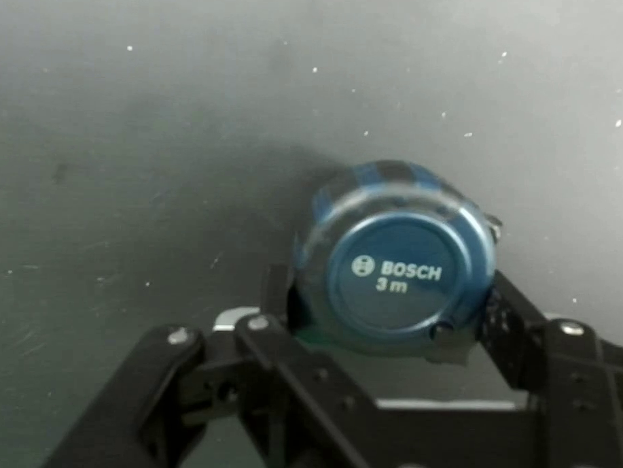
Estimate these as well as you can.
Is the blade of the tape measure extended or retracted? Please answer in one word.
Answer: Retracted
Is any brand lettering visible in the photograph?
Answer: Yes, brand lettering is visible.
If I'm looking through this camera, how far away is the spot at pixel (369, 337), in centimetres?
Answer: roughly 15.8 centimeters
Is the spot at pixel (317, 436) more distant from the camera than 3 centimeters?
Answer: yes
Who's farther from the camera here, the spot at pixel (197, 409) or the point at pixel (395, 269)?
Answer: the point at pixel (395, 269)
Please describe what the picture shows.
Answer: The picture shows a blue and black Bosch tape measure positioned between the black jaws of a gripper, above a dark grey surface marked with small pale specks.
